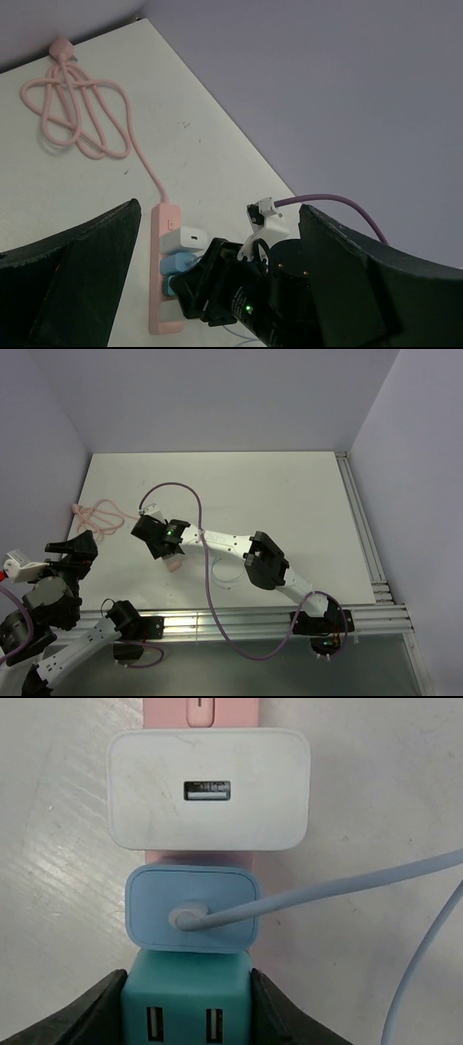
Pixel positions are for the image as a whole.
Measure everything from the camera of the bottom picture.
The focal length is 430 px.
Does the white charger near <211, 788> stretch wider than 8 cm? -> No
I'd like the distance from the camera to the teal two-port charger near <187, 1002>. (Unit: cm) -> About 12.6 cm.
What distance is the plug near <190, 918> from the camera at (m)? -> Roughly 0.131 m from the viewpoint.
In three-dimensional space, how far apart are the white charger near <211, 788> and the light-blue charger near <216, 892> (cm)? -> Estimated: 3.2 cm.
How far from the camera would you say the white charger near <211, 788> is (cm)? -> I'd estimate 11.3 cm.
